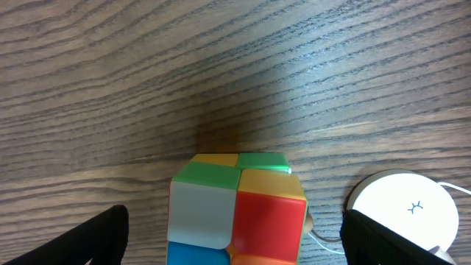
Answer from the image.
Using the gripper's own axes, the move from the fingertips to the multicolour cube near (238, 205) is 0 centimeters right, 1 centimeter up and 0 centimeters back.
